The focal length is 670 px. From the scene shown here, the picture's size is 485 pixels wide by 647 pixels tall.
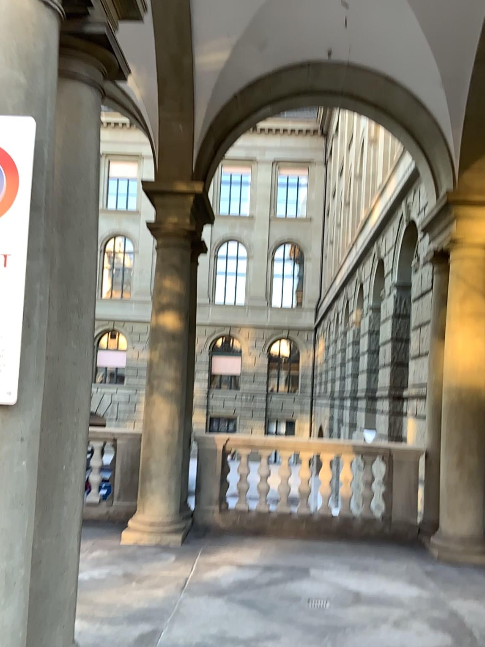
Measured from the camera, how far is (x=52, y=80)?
2679 millimetres

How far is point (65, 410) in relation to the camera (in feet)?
10.0

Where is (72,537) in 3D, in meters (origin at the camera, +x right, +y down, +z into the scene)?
(-0.79, 0.99, 3.09)

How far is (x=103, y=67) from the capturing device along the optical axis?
10.9ft

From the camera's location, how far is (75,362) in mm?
3089

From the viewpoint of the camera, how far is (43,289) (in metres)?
2.94

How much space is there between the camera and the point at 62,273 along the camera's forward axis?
3.08 metres

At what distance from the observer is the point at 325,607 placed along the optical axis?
4.60 meters

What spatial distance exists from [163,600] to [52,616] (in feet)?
5.54

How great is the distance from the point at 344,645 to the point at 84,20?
140 inches

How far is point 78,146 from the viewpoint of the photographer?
325 centimetres

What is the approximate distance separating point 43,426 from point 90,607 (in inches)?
77.0

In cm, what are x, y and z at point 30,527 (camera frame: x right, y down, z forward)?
(-81, 78, 257)

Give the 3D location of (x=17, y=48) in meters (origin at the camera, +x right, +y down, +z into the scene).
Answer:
(-0.84, -1.02, 2.55)

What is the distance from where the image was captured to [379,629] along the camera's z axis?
13.7ft
